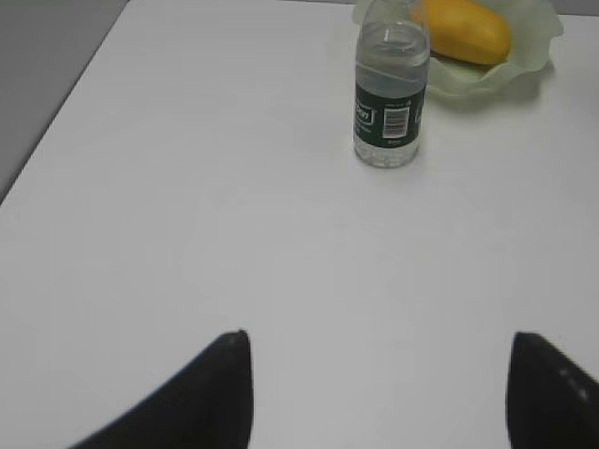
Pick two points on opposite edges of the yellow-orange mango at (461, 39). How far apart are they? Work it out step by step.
Physical size ≈ 6.1 cm
Opposite edges: (456, 60), (472, 2)
Size in pixels = √((472 - 456)² + (60 - 2)²) = 60 px
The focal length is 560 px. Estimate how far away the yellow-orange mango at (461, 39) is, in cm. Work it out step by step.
Distance = focal length × physical size / size in pixels = 560 × 6.1 / 60 = 56.9 cm
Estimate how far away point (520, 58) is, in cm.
59.9
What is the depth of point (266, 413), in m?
0.354
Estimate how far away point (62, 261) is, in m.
0.423
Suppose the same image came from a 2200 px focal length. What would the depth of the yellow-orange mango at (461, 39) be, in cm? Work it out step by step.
Distance = focal length × physical size / size in pixels = 2200 × 6.1 / 60 = 223.7 cm
